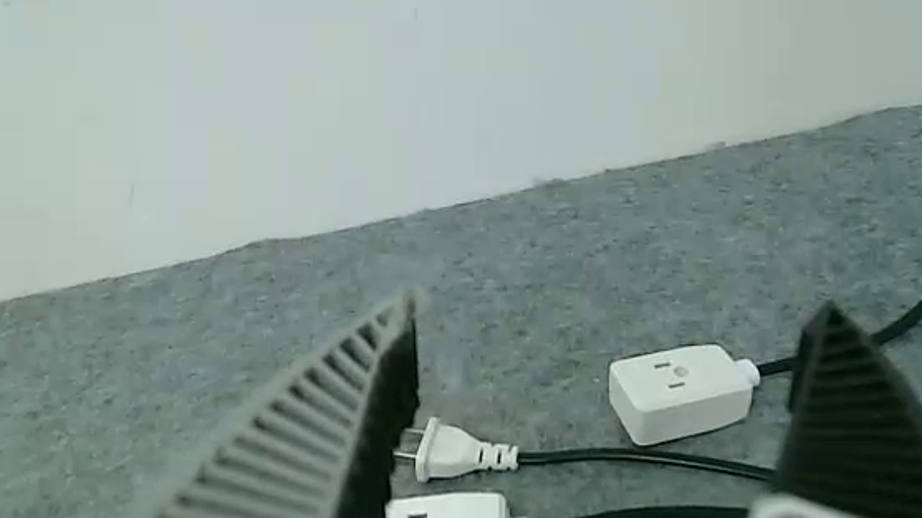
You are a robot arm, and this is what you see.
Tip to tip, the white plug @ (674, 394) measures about 60 mm.
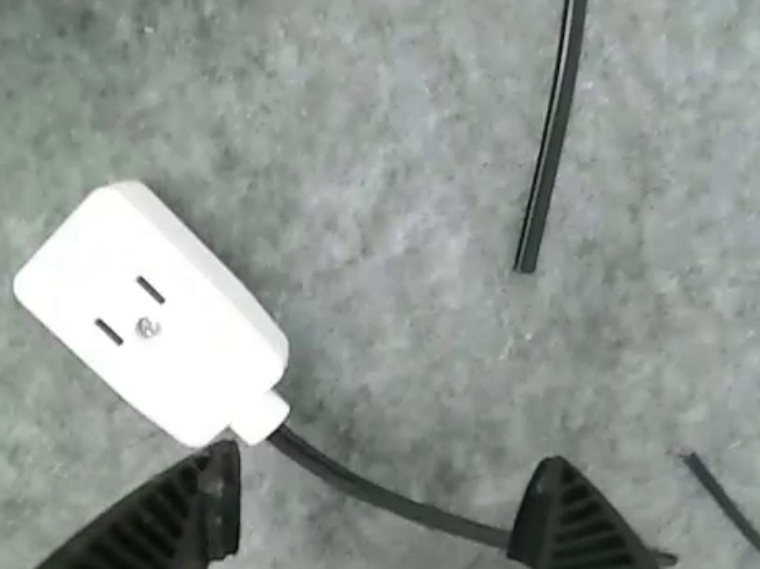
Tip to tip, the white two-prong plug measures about 58 mm.
